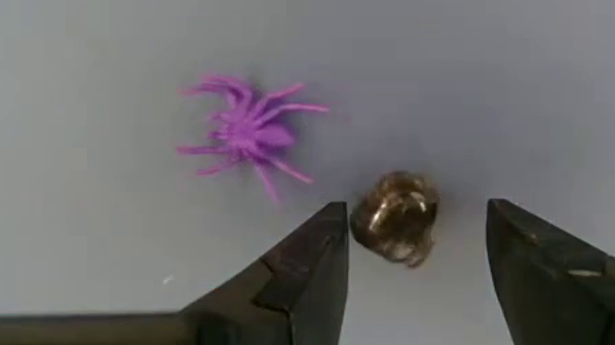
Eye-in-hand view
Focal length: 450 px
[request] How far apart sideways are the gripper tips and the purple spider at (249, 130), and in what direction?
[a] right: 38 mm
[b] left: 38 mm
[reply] b
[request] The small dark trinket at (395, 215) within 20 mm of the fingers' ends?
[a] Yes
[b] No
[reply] a
